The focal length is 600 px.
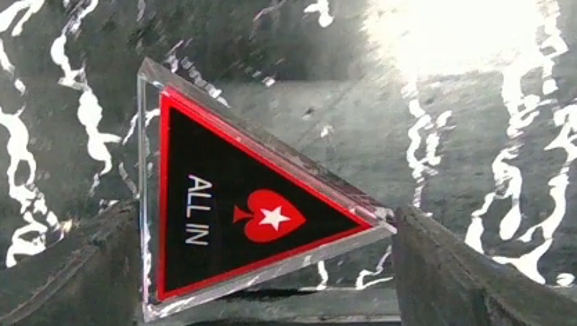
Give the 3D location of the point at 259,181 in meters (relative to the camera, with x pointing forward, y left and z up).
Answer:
(0.138, 0.007, -0.004)

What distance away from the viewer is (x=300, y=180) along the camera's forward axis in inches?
5.44

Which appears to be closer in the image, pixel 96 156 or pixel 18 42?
pixel 18 42

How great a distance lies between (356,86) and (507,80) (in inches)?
2.30

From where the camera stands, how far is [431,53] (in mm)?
227

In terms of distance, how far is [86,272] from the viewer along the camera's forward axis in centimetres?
10.3

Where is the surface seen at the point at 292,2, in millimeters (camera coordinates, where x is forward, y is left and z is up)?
(218, -1, 59)

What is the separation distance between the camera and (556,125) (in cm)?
24.2

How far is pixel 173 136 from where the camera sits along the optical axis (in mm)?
135

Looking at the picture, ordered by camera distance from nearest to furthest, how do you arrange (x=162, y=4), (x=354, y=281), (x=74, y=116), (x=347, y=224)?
(x=347, y=224) → (x=162, y=4) → (x=74, y=116) → (x=354, y=281)

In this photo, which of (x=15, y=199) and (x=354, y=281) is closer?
(x=15, y=199)

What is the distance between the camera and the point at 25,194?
255 mm

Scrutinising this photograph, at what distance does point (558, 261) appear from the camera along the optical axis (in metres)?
0.272

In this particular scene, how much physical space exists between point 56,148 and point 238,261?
13.4 centimetres

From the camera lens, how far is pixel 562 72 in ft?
0.759

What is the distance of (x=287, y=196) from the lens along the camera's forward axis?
0.456 feet

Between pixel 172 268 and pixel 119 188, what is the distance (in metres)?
0.118

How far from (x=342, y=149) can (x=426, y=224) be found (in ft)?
0.398

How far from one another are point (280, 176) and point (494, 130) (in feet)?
0.446

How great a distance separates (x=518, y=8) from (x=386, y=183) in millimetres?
85

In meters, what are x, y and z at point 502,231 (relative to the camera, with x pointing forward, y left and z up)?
(0.265, -0.094, -0.030)

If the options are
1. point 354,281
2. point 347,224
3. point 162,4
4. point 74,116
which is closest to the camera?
point 347,224

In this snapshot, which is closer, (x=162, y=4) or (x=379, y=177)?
(x=162, y=4)
